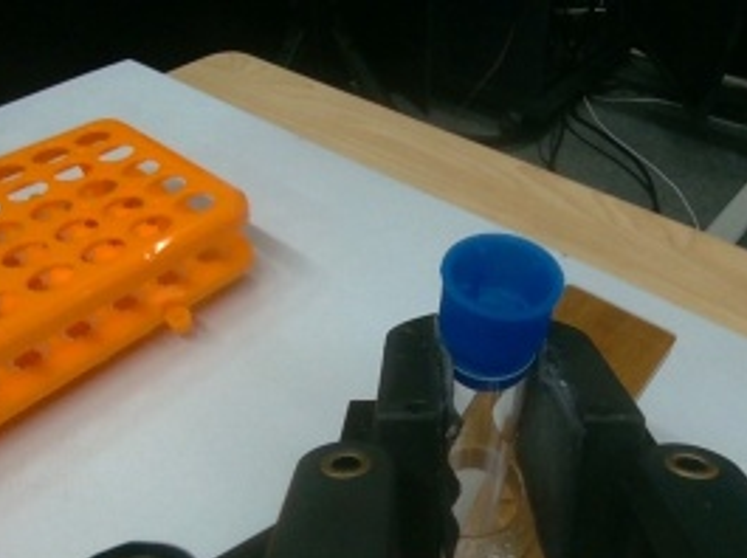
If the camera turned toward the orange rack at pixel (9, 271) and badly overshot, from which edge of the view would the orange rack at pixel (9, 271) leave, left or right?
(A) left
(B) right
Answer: (B)
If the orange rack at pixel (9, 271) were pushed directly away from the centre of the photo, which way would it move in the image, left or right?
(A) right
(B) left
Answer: (B)
